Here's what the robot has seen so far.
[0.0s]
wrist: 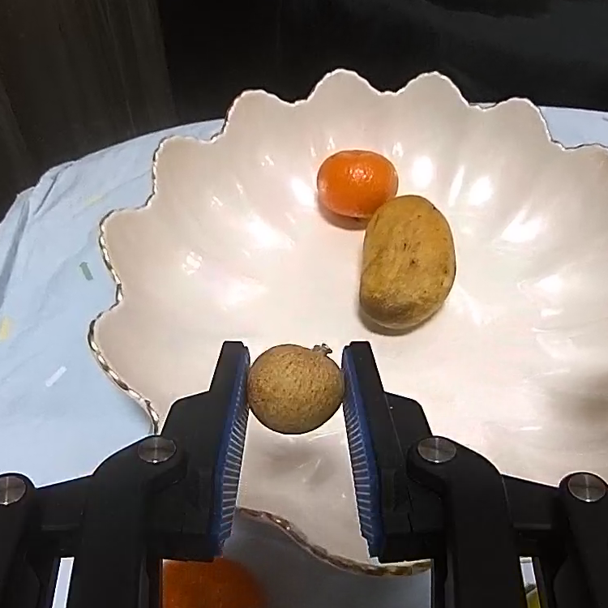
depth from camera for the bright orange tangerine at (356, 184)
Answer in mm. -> 274 mm
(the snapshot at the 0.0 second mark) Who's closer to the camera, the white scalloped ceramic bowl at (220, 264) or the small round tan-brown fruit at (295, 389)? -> The small round tan-brown fruit
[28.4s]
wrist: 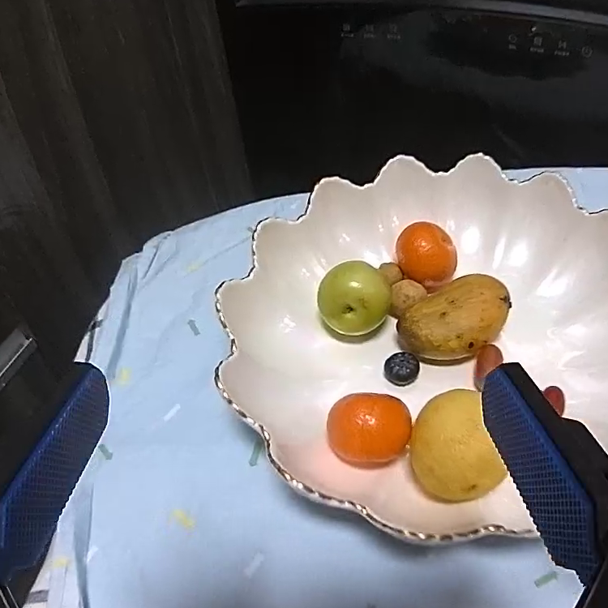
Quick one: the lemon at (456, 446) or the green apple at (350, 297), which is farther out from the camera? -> The green apple
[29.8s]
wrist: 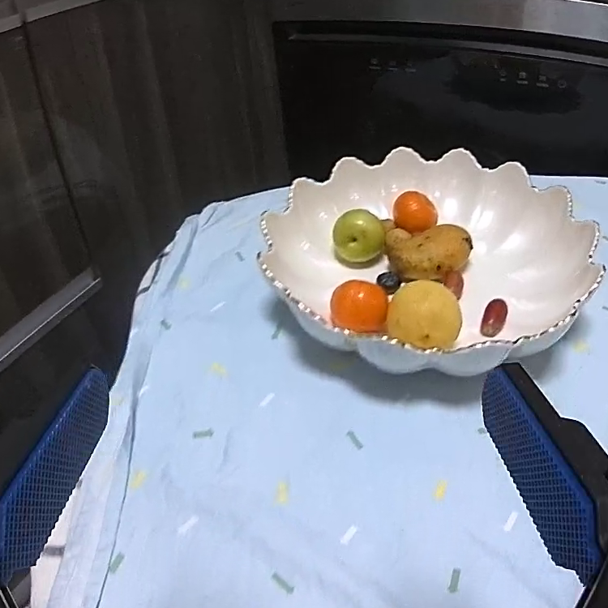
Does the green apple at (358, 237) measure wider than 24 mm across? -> Yes
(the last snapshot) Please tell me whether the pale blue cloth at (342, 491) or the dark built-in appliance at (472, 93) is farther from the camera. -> The dark built-in appliance
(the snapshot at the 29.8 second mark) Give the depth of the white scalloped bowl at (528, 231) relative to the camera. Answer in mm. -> 437 mm
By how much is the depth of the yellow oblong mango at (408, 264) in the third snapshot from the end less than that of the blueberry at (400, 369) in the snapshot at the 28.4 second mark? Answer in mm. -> 53 mm
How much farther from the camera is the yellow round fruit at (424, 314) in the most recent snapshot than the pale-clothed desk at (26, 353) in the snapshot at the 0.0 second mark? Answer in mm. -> 85 mm
